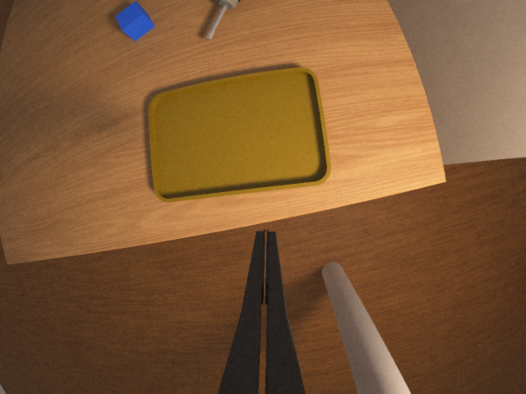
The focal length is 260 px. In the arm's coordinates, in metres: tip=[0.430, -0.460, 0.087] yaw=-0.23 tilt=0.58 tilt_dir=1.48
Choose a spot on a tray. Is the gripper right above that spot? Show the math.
Tray: at (239, 136)
Going straight down, the gripper lands at: (278, 212)
Gap right in the image ≈ -0.039 m
Gap up in the image ≈ 0.073 m
Image right, in the arm's axes = (cos(yaw), sin(yaw)) = (cos(-0.23), sin(-0.23)) = (0.974, -0.228)
Image up, in the arm's axes = (-sin(yaw), cos(yaw)) = (0.228, 0.974)
Move = gap right * image right + gap up * image up = -0.039 * (0.974, -0.228) + 0.073 * (0.228, 0.974) = (-0.021, 0.080) m
Target = tip + move = (0.430, -0.460) + (-0.021, 0.080) = (0.409, -0.380) m
Distance to move = sqrt((-0.021)^2 + 0.080^2) = 0.083 m
Lined up (within 0.02 m)? 0.083 >= 0.02, so no
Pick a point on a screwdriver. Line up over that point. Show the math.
Screwdriver: at (225, 5)
Going straight down, the gripper lands at: (278, 212)
Gap right in the image ≈ -0.058 m
Gap up in the image ≈ 0.226 m
Image right, in the arm's axes = (cos(yaw), sin(yaw)) = (cos(-0.23), sin(-0.23)) = (0.974, -0.228)
Image up, in the arm's axes = (-sin(yaw), cos(yaw)) = (0.228, 0.974)
Move = gap right * image right + gap up * image up = -0.058 * (0.974, -0.228) + 0.226 * (0.228, 0.974) = (-0.005, 0.233) m
Target = tip + move = (0.430, -0.460) + (-0.005, 0.233) = (0.425, -0.227) m
Distance to move = sqrt((-0.005)^2 + 0.233^2) = 0.233 m
Already lined up (within 0.02 m)? 0.233 >= 0.02, so no
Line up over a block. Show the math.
Block: at (135, 20)
Going straight down, the gripper lands at: (278, 212)
Gap right in the image ≈ -0.164 m
Gap up in the image ≈ 0.216 m
Image right, in the arm's axes = (cos(yaw), sin(yaw)) = (cos(-0.23), sin(-0.23)) = (0.974, -0.228)
Image up, in the arm's axes = (-sin(yaw), cos(yaw)) = (0.228, 0.974)
Move = gap right * image right + gap up * image up = -0.164 * (0.974, -0.228) + 0.216 * (0.228, 0.974) = (-0.110, 0.248) m
Target = tip + move = (0.430, -0.460) + (-0.110, 0.248) = (0.320, -0.212) m
Distance to move = sqrt((-0.110)^2 + 0.248^2) = 0.271 m
Already lined up (within 0.02 m)? 0.271 >= 0.02, so no
